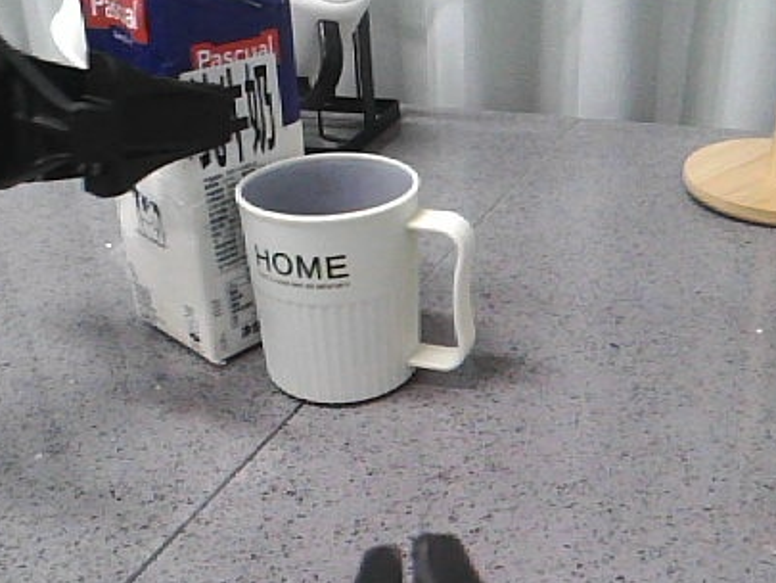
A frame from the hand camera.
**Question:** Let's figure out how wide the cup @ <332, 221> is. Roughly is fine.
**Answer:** ~0.10 metres

